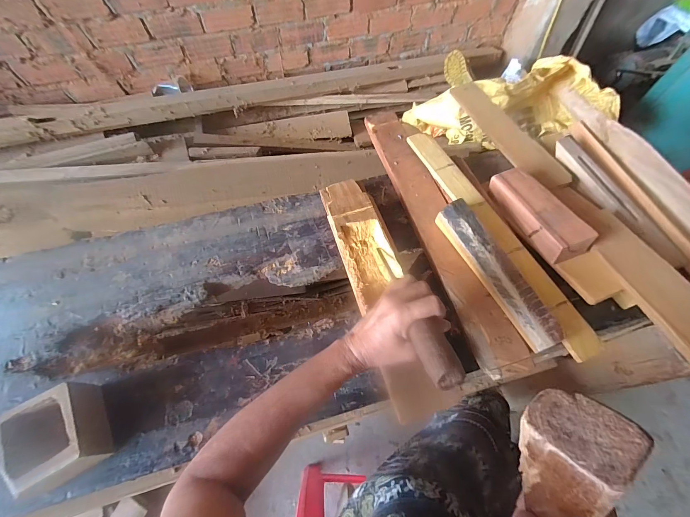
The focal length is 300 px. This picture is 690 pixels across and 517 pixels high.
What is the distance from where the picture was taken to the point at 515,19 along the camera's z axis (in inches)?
54.44

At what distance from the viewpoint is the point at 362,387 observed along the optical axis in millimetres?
439

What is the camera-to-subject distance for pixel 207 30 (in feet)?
3.615

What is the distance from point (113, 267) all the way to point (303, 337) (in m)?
0.358

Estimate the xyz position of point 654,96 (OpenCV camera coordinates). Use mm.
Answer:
(1346, -704, 1315)

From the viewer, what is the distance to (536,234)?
1.573ft

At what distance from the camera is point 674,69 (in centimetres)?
124.9

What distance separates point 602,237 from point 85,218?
118.5 cm

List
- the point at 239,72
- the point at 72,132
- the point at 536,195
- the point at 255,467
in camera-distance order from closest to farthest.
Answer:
the point at 255,467 → the point at 536,195 → the point at 72,132 → the point at 239,72

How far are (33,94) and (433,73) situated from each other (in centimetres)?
159.4

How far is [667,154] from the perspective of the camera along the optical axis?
4.337 feet

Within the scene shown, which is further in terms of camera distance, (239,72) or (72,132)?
(239,72)

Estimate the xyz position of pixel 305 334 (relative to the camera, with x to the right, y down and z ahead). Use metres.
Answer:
(-0.062, 0.120, 0.474)

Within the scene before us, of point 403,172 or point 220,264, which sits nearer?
point 220,264

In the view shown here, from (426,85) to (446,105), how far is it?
339 millimetres

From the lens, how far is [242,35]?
115.4cm

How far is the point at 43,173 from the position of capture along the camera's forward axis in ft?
2.801

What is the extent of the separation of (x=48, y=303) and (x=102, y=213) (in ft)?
1.491

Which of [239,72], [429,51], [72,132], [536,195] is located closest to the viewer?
[536,195]

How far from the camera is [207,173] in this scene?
893 mm

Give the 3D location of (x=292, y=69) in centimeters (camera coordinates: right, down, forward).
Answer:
(-22.9, -81.9, 130.8)

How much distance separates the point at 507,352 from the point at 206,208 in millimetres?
860

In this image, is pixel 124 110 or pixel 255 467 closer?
pixel 255 467
